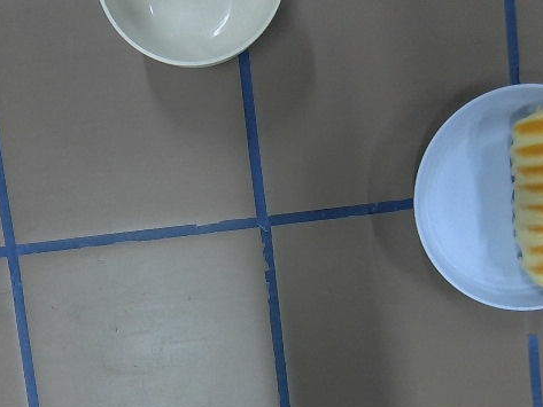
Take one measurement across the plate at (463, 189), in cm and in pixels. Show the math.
Actual size ~ 19.7 cm
Opposite edges: (508, 86), (508, 308)
Size in pixels = 308 - 86 = 222 px
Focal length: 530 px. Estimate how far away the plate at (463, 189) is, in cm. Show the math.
Depth = focal length * actual size / size in pixels = 530 * 19.7 / 222 = 47.0 cm
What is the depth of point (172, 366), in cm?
51.2
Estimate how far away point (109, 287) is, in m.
0.507
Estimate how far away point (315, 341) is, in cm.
50.8
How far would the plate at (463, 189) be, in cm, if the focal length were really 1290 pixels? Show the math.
Depth = focal length * actual size / size in pixels = 1290 * 19.7 / 222 = 114.5 cm
